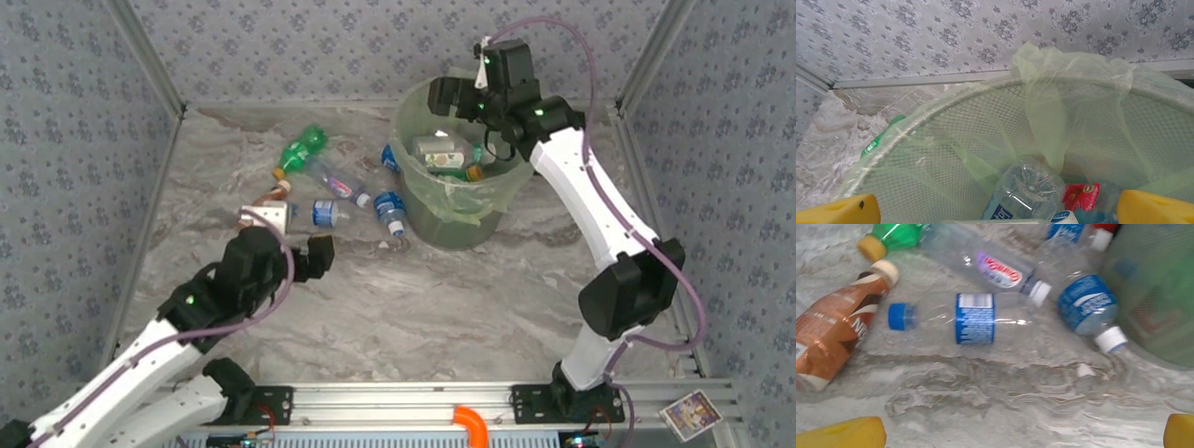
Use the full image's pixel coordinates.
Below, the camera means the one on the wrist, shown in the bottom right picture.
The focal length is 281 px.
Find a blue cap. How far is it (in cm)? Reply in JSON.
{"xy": [897, 317], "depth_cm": 29.2}
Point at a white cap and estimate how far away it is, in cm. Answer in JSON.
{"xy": [1110, 340], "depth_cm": 32.2}
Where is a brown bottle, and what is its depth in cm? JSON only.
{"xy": [827, 333], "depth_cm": 25.0}
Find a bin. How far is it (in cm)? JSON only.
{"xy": [1187, 262], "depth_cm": 25.5}
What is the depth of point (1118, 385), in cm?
34.1
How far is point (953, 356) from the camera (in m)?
0.321
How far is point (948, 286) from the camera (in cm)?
37.1
